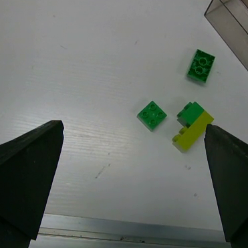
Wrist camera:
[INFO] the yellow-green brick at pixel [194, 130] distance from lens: 0.371 metres
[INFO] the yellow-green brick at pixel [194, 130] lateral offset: 0.078 metres right
